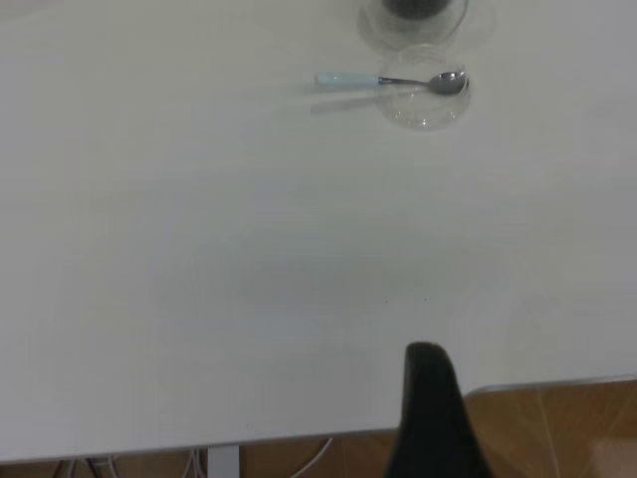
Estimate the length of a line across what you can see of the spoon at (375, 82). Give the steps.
True size ≈ 13.8 cm
Endpoints: (317, 83), (465, 82)
Size in pixels = √((465 − 317)² + (83 − 82)²) = 148 px
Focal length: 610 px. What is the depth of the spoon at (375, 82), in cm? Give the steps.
Depth = focal length × true size ÷ size in pixels = 610 × 13.8 ÷ 148 = 56.9 cm
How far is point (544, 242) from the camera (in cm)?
50.6
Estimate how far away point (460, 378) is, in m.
0.46
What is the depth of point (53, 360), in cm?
47.3
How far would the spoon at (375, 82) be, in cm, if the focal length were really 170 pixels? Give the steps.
Depth = focal length × true size ÷ size in pixels = 170 × 13.8 ÷ 148 = 15.9 cm
